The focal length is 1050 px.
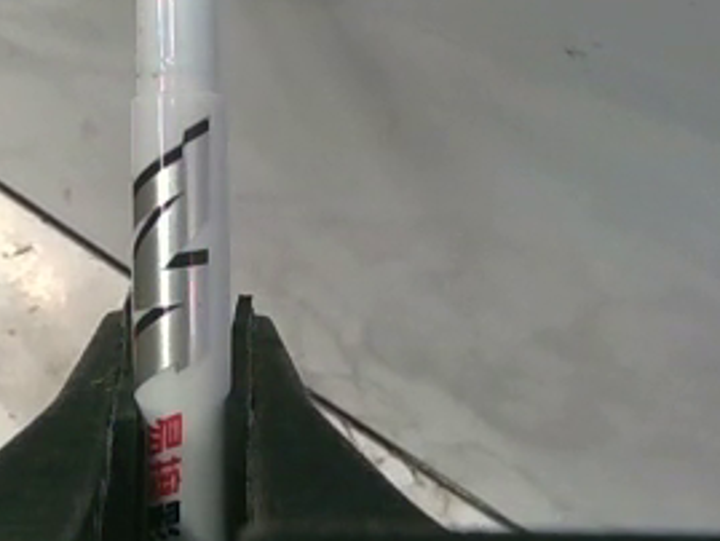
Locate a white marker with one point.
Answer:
[172, 89]

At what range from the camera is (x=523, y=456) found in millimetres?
321

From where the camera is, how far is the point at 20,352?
326 millimetres

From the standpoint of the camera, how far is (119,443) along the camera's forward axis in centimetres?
9.5

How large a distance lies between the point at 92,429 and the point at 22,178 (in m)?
0.216

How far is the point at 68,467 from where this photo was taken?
0.292ft

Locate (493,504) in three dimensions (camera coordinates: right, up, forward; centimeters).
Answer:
(3.9, -6.9, 32.2)

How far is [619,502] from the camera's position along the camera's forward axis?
1.042ft

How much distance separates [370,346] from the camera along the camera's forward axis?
319 mm

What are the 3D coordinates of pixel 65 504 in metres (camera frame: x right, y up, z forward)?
(-0.023, -0.018, 0.081)

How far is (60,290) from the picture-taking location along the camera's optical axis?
325 mm

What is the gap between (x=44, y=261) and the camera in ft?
1.064
